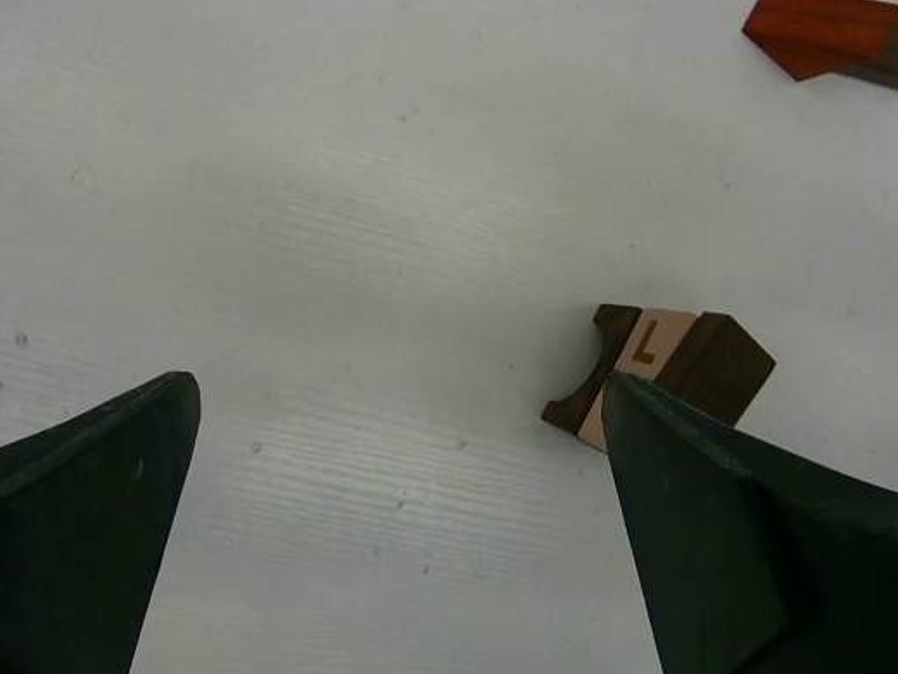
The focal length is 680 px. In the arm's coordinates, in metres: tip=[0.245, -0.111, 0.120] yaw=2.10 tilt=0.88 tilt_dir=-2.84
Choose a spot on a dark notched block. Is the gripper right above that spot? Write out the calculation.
Dark notched block: pixel (705, 360)
Where the gripper would land: (320, 371)
Gap right in the picture ≈ 0.125 m
Gap up in the picture ≈ 0.008 m
Picture right, in the arm's axes = (cos(yaw), sin(yaw)) = (cos(2.10), sin(2.10)) = (-0.505, 0.863)
Picture up, in the arm's axes = (-sin(yaw), cos(yaw)) = (-0.863, -0.505)
Move = gap right * picture right + gap up * picture up = 0.125 * (-0.505, 0.863) + 0.008 * (-0.863, -0.505) = (-0.070, 0.104) m
Goal = tip + move = (0.245, -0.111) + (-0.070, 0.104) = (0.175, -0.007) m
Distance to move = sqrt((-0.070)^2 + 0.104^2) = 0.125 m
Lined up (within 0.02 m)? 0.125 >= 0.02, so no
